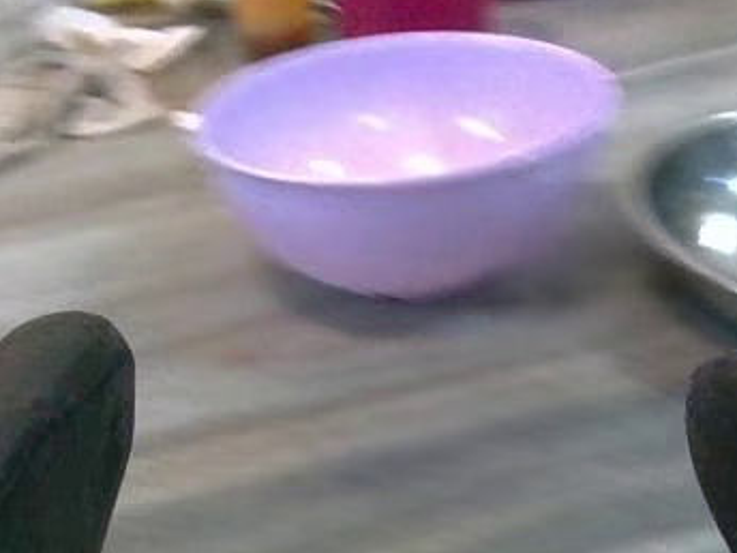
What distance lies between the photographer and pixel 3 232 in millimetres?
379

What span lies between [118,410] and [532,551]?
13.3 cm

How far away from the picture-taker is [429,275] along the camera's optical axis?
0.858 ft

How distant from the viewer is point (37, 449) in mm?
72

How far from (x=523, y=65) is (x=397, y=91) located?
5.2cm

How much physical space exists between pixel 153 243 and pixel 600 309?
7.10 inches

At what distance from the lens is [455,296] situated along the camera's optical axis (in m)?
0.29

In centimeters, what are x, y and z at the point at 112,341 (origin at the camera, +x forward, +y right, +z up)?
(9.2, -2.7, -0.7)

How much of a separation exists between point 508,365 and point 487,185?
0.06 meters

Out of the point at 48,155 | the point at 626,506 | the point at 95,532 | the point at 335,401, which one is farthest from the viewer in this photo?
the point at 48,155

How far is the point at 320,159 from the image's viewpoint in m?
0.33

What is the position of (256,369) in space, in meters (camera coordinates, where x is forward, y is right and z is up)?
(0.269, -0.035, -0.029)

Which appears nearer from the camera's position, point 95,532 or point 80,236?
point 95,532

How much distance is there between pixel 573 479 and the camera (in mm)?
215

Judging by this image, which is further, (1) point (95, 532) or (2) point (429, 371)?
(2) point (429, 371)

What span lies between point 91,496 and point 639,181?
24.1cm

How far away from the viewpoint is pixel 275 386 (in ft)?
0.85

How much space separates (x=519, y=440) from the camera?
229mm

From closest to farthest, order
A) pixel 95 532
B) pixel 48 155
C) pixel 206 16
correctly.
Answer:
pixel 95 532, pixel 48 155, pixel 206 16

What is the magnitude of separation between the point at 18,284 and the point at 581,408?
221mm

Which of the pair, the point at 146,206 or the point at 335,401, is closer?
the point at 335,401

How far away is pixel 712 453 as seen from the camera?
97 mm

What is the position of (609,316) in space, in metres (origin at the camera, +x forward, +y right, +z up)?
(0.273, 0.077, -0.013)
